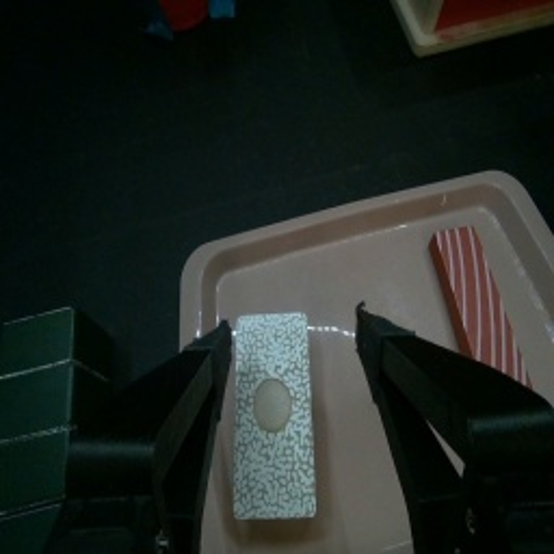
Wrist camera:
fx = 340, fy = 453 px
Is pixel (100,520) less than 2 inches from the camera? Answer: no
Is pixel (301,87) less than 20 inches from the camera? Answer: yes
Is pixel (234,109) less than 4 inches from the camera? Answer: no
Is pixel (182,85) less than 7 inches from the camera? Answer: no
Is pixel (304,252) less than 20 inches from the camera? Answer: yes
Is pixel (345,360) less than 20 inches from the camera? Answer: yes
